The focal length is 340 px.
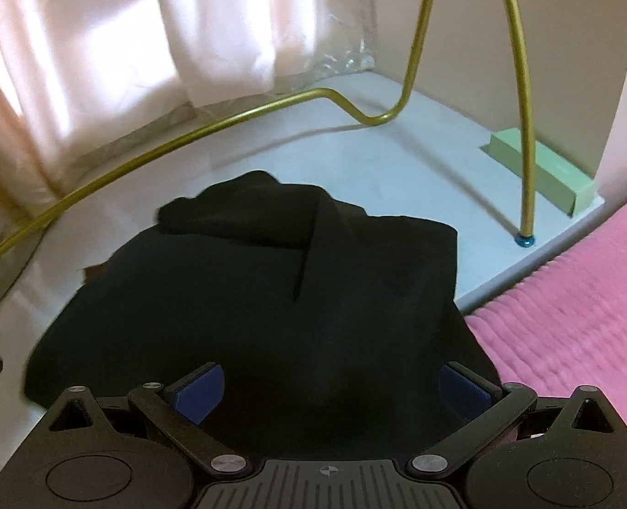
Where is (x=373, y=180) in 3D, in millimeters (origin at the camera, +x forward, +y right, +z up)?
(495, 89, 112)

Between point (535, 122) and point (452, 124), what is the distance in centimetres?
17.1

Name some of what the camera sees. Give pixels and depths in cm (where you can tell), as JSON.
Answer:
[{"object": "pink mat", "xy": [605, 314], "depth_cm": 28.5}, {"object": "green box", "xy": [541, 172]}, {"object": "black garment", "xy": [284, 314], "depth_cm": 25.6}]

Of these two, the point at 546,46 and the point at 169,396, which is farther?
the point at 546,46

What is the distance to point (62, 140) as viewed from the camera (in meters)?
0.662

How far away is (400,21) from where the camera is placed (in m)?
0.669

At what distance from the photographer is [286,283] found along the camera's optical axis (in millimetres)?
271

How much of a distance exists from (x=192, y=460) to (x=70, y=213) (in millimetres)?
780

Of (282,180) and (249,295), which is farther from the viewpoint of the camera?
(282,180)

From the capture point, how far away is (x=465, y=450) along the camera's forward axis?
0.058m

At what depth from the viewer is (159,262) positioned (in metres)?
0.294

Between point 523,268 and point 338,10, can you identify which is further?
point 338,10

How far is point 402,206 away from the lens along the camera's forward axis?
0.447 meters

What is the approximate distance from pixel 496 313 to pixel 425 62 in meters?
0.596

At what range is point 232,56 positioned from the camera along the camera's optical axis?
27.50 inches

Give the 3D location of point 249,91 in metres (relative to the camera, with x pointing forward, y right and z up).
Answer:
(0.749, -0.156, 0.400)

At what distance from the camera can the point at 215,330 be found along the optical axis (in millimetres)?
249

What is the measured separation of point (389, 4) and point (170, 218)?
757mm
